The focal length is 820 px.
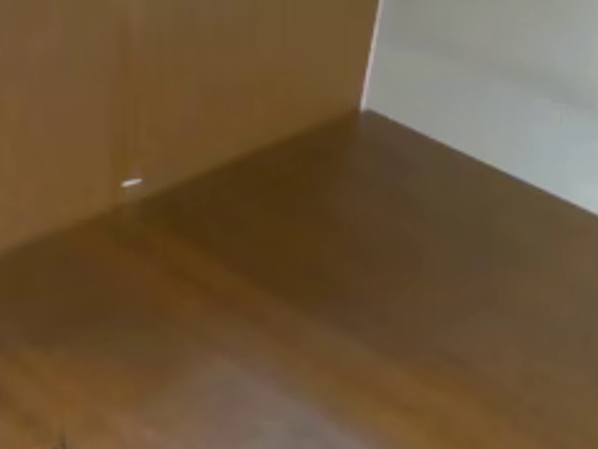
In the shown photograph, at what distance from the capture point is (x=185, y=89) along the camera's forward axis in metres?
0.82

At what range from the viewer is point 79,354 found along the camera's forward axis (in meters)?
0.63

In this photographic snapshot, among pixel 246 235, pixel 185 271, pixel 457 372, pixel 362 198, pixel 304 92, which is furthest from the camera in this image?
pixel 304 92

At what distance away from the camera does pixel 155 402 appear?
1.962 feet

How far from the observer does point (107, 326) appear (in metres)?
0.66

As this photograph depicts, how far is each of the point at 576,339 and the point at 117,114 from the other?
458mm

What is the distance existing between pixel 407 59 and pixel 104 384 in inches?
23.96

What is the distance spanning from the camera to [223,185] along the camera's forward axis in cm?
86.8

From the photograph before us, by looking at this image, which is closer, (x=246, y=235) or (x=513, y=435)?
(x=513, y=435)

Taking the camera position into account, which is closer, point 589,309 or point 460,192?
point 589,309

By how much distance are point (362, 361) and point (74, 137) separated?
0.999 ft

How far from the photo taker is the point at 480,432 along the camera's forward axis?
0.61 metres

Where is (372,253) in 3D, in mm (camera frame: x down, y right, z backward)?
(28, 73, -802)

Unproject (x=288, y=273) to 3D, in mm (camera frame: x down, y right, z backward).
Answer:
(44, -6, -752)

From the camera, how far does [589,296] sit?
792 millimetres

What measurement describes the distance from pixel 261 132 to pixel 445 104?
24.6 centimetres

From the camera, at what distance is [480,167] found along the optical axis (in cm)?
100.6

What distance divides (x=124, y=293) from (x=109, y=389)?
0.363ft

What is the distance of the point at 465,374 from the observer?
2.184 ft

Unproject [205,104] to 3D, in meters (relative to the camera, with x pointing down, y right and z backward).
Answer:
(-0.119, -0.088, -0.853)

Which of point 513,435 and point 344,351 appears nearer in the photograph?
point 513,435

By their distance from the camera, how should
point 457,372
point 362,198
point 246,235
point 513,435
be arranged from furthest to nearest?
point 362,198 > point 246,235 > point 457,372 > point 513,435

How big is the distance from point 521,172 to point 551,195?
0.163 feet
